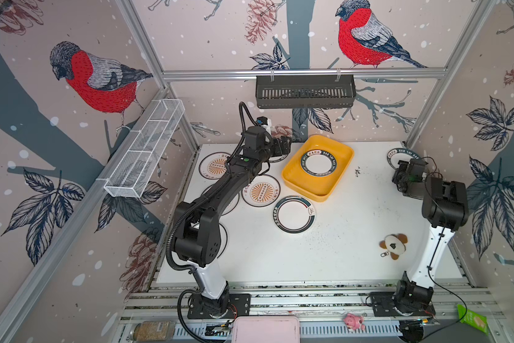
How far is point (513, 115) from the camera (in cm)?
65.7
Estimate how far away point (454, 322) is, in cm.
69.5
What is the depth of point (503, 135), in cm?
68.9
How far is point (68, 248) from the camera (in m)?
0.528
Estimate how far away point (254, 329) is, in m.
0.680
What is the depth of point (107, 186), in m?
0.635
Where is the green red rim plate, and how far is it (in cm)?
(292, 214), 95.2 cm
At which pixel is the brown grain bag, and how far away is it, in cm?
(145, 331), 66.4 cm
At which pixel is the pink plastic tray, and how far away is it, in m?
(249, 335), 0.675 m
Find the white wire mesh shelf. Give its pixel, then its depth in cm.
(129, 179), 70.6 cm
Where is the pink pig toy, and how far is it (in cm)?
(353, 323), 68.7 cm
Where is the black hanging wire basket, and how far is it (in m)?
(273, 92), 0.952 m
